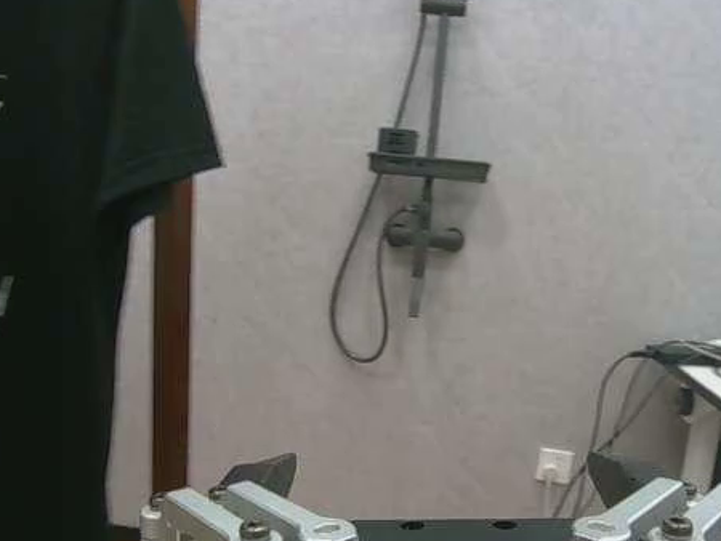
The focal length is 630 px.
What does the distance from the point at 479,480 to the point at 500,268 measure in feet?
1.835

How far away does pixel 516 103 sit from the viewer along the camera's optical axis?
4.944 ft

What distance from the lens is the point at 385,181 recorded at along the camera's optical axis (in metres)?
1.562

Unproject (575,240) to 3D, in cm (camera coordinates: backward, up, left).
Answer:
(-150.9, 7.2, -52.4)

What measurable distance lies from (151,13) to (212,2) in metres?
1.215

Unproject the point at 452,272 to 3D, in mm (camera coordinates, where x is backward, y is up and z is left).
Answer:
(-1565, -7, -231)

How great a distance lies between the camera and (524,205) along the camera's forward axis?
4.995ft

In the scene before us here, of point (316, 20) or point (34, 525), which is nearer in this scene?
point (34, 525)

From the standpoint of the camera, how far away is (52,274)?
502 millimetres

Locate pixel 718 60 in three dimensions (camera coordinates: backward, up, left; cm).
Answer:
(-142.3, 48.6, -82.3)

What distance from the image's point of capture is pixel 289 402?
1.663 metres

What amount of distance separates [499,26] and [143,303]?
112.6 cm

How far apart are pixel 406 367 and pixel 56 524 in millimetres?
1145

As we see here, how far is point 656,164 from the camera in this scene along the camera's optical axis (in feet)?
4.801

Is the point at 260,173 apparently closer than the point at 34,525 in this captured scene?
No

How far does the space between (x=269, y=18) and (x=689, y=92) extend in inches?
39.71

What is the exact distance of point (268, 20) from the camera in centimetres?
159.3

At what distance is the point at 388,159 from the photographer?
4.720ft

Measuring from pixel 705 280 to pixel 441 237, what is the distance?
64.9 cm

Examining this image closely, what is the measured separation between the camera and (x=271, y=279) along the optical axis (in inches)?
64.69

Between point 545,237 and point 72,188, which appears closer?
point 72,188
